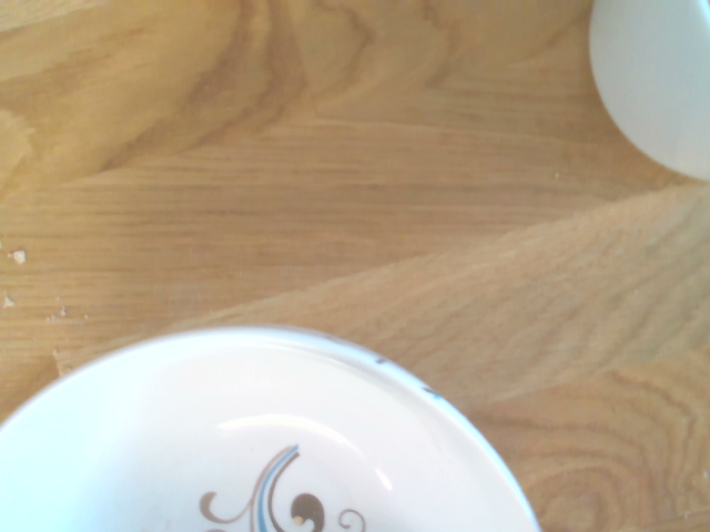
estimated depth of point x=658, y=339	214 millimetres
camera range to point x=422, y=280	212 millimetres
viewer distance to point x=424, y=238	212 millimetres
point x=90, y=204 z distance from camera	210 millimetres
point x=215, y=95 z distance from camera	211 millimetres
